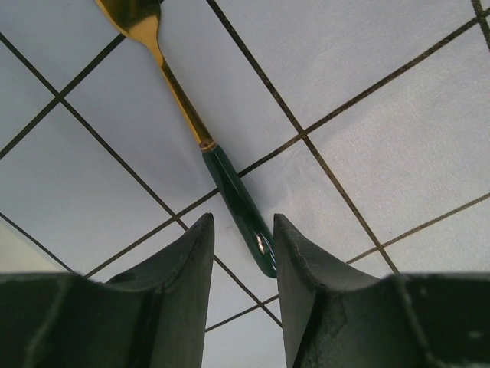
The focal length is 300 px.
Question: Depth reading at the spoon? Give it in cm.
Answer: ~12.3 centimeters.

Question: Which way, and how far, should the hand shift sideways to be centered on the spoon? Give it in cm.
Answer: Left: 4.4 centimeters.

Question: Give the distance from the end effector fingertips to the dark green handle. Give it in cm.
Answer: ~0.3 centimeters.

